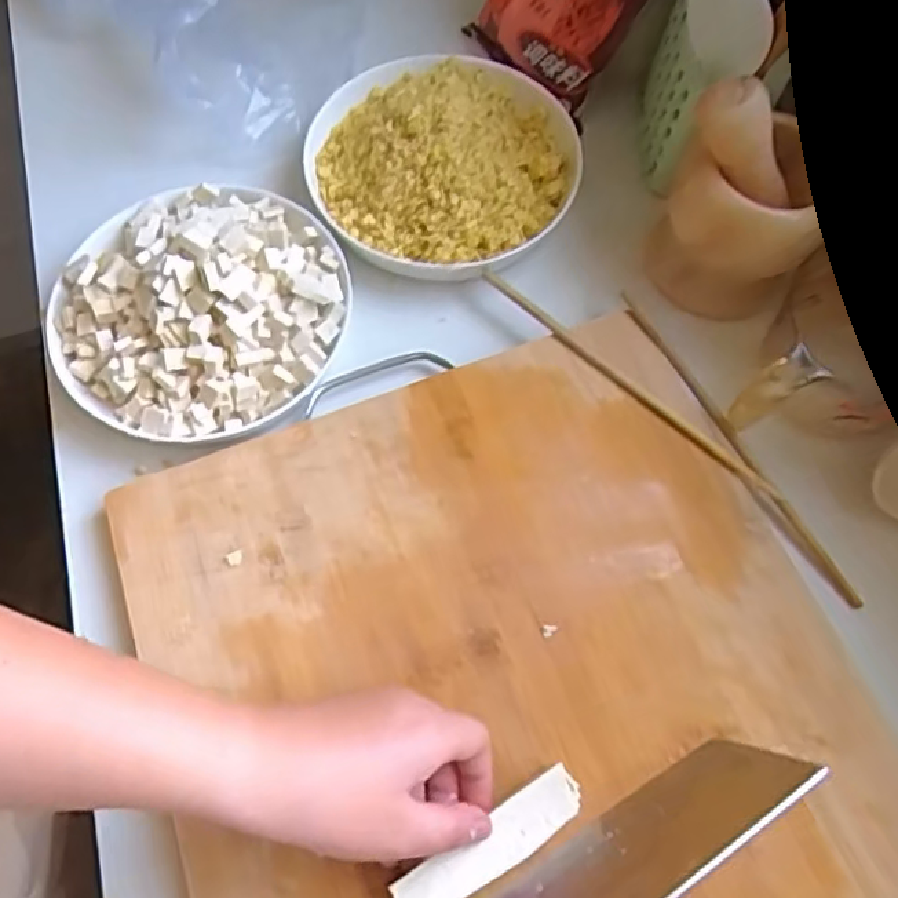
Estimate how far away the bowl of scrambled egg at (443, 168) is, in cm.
56.8
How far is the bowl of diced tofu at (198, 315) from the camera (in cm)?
51.2
